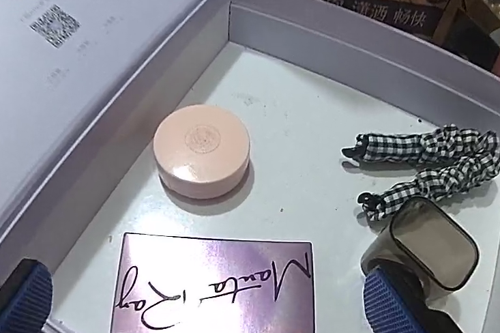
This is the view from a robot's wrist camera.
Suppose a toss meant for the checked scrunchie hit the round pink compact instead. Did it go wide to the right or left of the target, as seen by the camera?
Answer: Left.
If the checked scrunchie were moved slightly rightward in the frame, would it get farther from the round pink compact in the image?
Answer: Yes.
